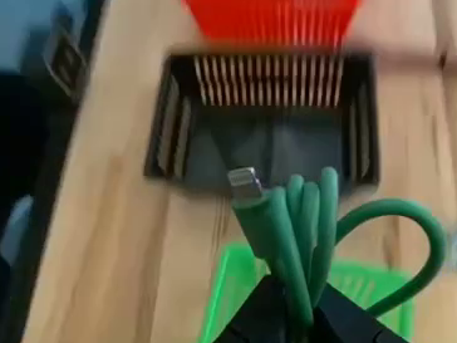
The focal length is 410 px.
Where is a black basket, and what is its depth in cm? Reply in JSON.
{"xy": [271, 112], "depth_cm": 34.2}
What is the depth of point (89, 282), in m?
0.308
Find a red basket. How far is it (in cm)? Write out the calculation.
Pixel: (305, 20)
Edge pixels: (196, 20), (350, 20)
Apparent size = 350 − 196 = 154 px
True size ≈ 13.0 cm
Distance from the camera = focal length × true size ÷ apparent size = 410 × 13.0 ÷ 154 = 34.6 cm
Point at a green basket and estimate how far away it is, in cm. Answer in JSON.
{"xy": [367, 283], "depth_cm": 28.1}
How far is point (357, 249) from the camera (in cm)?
30.1
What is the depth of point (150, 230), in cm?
31.7
